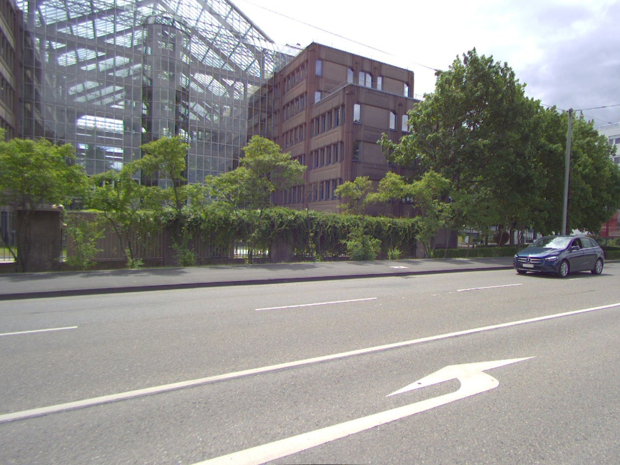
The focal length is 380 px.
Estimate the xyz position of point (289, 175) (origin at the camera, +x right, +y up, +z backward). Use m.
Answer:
(-0.82, 2.23, -15.54)

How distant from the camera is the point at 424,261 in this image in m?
16.6

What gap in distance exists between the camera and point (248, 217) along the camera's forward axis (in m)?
15.3

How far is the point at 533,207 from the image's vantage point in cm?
2863

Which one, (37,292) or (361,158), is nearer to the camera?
(37,292)

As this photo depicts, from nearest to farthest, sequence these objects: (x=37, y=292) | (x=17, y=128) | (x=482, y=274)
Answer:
(x=37, y=292)
(x=482, y=274)
(x=17, y=128)

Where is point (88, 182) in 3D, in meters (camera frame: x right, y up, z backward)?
(-6.89, 1.50, -12.19)

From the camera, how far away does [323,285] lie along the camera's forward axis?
34.9 ft

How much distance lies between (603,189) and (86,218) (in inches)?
1520

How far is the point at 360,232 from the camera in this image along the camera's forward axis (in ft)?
58.5

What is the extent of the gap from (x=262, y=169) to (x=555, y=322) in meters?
11.9

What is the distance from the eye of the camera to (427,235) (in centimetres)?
2329

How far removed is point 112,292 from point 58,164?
17.2 ft

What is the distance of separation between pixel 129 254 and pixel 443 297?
12840 millimetres

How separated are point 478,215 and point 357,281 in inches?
545

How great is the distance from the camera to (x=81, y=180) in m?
12.6

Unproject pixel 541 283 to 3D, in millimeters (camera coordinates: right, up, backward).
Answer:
(7200, -1517, -11550)

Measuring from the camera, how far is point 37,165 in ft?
43.8

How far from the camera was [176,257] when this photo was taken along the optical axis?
547 inches

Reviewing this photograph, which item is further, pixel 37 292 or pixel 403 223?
pixel 403 223

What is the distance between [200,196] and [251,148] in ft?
9.80

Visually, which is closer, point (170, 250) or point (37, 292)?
point (37, 292)

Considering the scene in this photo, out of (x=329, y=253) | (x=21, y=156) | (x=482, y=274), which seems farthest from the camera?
(x=329, y=253)
